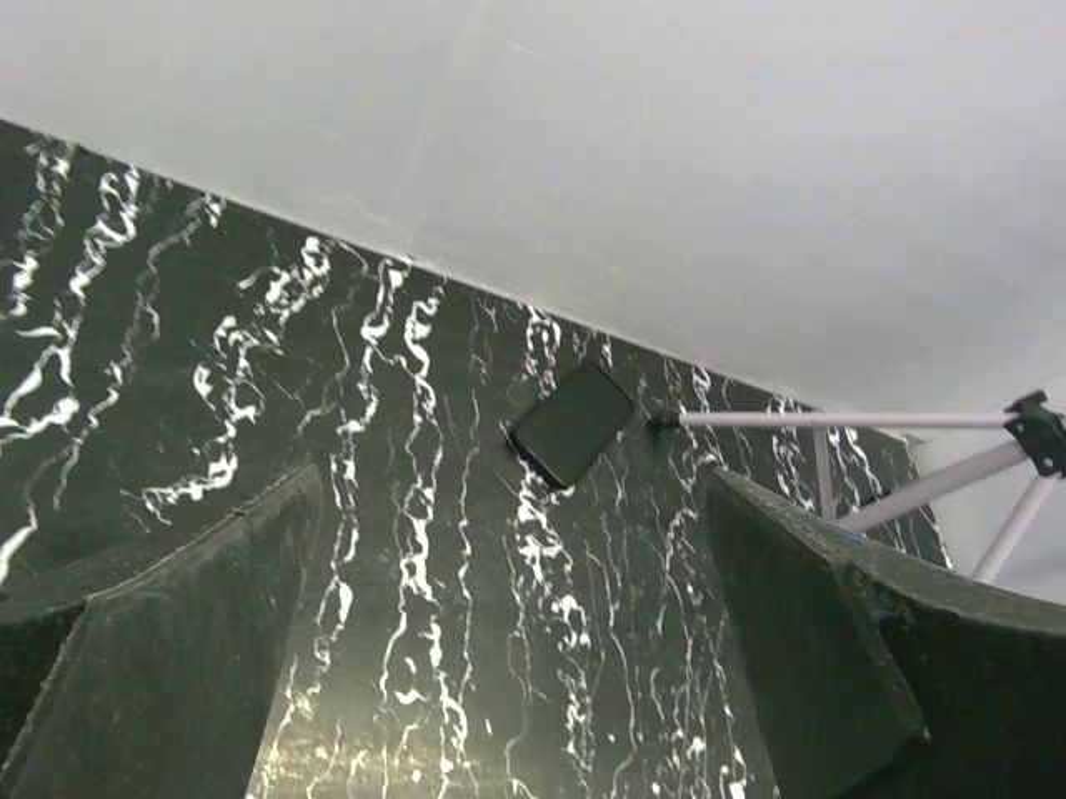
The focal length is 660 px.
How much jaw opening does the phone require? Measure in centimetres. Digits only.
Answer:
7.2
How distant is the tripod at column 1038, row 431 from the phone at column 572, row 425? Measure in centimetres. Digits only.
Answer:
37.5
